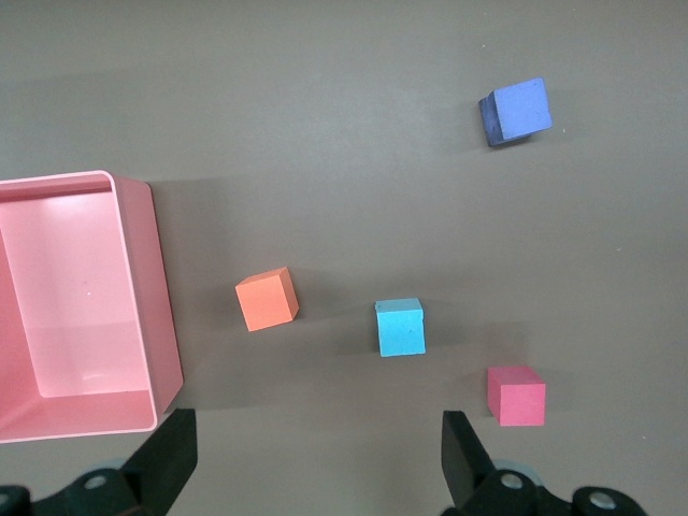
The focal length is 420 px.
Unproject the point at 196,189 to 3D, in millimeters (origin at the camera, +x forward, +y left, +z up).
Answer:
(567, 206, 100)

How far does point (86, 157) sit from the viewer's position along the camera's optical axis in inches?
22.19

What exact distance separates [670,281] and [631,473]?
0.294 metres

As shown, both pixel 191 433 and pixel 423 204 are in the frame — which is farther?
pixel 423 204

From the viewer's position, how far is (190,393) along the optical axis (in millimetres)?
616

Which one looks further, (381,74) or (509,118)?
(381,74)

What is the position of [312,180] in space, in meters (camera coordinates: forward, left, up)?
(0.561, 0.047, 0.111)

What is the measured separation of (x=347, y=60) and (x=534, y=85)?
0.755 feet

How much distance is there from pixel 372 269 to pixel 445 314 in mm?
122

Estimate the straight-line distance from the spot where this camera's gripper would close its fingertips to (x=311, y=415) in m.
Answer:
0.483

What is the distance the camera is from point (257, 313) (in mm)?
527

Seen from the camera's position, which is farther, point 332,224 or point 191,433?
point 332,224

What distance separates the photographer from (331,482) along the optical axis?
634mm

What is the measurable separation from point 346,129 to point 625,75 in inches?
14.24

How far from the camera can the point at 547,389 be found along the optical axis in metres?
0.600

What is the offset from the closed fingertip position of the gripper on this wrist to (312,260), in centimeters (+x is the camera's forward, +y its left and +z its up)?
(41.5, 3.8, 6.5)

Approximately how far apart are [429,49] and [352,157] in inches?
6.56

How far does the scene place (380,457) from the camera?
2.050 feet

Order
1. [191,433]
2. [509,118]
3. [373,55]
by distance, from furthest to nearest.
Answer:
[373,55], [509,118], [191,433]

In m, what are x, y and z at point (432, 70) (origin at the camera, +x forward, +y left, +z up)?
(0.533, -0.110, 0.247)

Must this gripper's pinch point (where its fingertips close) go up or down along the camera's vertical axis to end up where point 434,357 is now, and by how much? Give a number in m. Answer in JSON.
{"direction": "down", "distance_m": 0.074}

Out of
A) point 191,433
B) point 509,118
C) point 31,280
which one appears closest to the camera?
point 191,433

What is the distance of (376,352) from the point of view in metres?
0.598

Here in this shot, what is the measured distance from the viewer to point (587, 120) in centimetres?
53.8

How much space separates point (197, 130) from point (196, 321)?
26.6cm

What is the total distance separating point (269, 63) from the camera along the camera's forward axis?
1.763ft

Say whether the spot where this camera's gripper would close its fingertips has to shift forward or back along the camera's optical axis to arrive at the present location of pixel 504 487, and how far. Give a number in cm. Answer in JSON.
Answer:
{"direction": "back", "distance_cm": 6.2}
